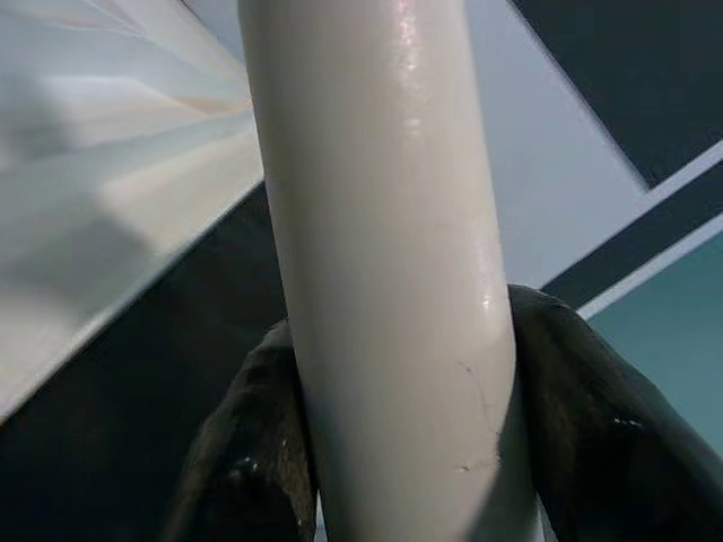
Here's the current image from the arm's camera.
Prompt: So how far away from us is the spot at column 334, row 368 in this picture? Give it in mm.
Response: 66 millimetres

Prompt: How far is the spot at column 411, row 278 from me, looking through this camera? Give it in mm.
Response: 63 millimetres

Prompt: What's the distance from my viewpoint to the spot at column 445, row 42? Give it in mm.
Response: 67 millimetres

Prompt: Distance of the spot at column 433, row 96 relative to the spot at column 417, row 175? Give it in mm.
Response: 12 millimetres

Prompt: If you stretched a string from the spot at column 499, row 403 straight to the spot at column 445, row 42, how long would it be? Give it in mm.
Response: 54 millimetres

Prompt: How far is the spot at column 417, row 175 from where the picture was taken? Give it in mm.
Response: 63 millimetres

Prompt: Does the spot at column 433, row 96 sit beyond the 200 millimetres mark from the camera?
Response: No

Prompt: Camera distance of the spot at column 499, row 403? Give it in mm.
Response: 67 millimetres

